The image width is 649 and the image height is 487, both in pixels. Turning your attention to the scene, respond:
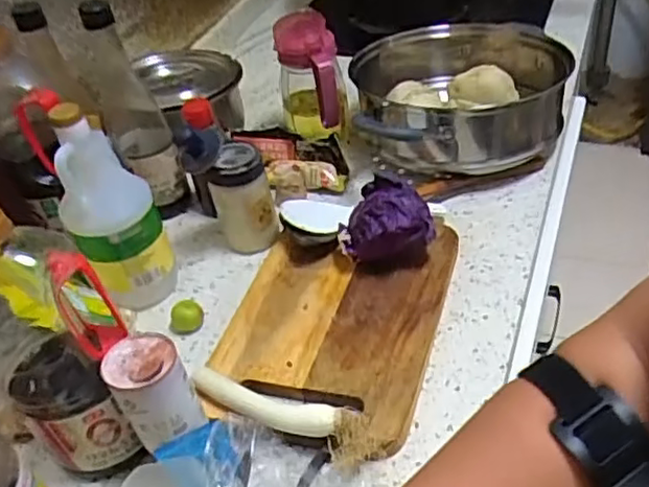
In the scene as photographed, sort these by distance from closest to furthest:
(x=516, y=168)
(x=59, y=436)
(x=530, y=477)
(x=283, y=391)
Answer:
1. (x=530, y=477)
2. (x=59, y=436)
3. (x=283, y=391)
4. (x=516, y=168)

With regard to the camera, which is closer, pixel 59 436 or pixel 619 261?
pixel 59 436

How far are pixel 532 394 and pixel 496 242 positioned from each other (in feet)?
1.53

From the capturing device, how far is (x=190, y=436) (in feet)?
1.76

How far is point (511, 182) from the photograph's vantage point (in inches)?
33.57

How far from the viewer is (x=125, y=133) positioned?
87.1cm

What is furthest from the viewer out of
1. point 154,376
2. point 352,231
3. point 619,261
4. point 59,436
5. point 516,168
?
point 619,261

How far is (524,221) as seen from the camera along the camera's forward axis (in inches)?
31.47

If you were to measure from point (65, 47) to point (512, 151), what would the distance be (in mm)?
634

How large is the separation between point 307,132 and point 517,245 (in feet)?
1.12

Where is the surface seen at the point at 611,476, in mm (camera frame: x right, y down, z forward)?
(132, 107, 289)

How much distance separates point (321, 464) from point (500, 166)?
1.493 feet

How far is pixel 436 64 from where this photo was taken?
1131 mm

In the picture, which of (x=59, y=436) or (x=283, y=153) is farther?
(x=283, y=153)

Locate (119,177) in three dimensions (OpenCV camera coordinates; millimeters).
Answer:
(-202, -64, 703)

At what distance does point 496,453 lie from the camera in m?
0.31

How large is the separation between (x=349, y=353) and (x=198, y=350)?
162mm

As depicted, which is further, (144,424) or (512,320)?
(512,320)

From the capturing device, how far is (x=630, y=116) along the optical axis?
2.64 m

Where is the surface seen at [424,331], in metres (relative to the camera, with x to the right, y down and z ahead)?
(0.097, 0.085, 0.633)

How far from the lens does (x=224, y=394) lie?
588 mm

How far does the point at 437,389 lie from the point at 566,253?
1.46m

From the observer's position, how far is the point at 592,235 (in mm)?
1991
